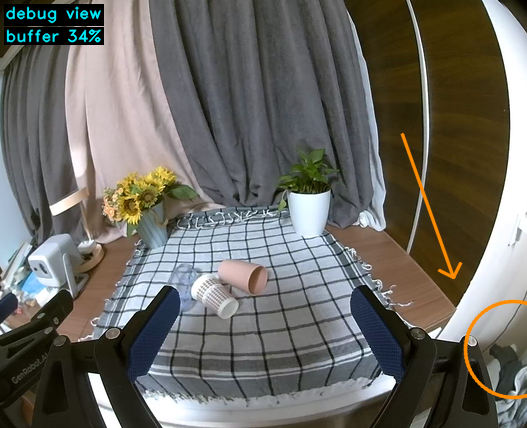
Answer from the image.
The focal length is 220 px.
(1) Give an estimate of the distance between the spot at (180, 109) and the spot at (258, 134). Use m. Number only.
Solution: 0.299
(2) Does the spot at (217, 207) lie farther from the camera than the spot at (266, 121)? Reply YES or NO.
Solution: YES.
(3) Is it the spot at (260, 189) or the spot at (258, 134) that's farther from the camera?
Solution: spot at (260, 189)
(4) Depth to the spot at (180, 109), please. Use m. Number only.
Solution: 0.669
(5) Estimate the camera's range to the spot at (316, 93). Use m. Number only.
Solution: 0.609
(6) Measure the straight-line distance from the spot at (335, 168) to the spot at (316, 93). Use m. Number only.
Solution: 0.263
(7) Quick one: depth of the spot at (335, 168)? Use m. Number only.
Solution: 0.706
